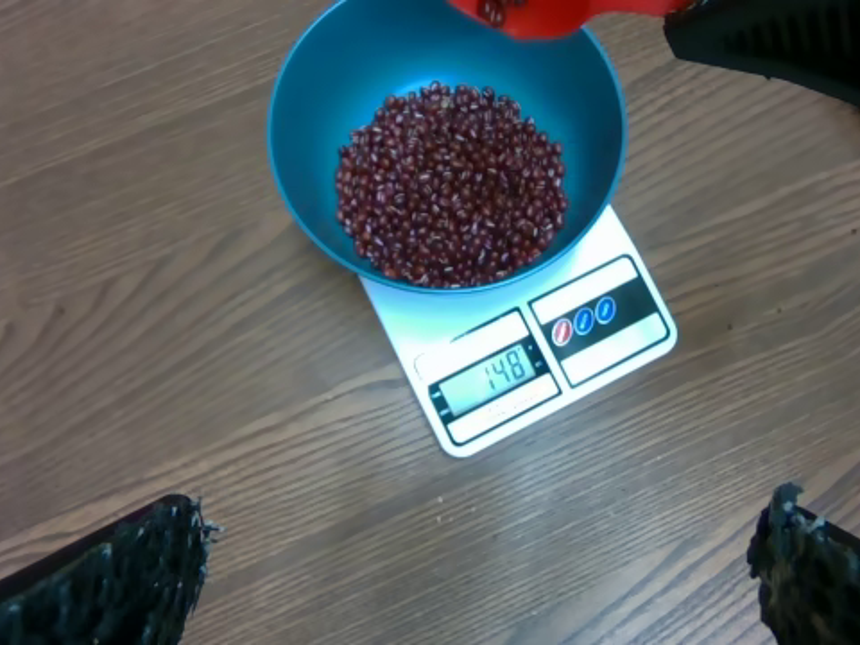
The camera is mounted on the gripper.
Question: In this image, how far are the gripper's fingertips from the flat white scale seen at (536, 364)?
Answer: 0.240 metres.

Question: In this image, how far are the gripper's fingertips from the smooth round blue bowl seen at (300, 108)?
Answer: 0.259 metres.

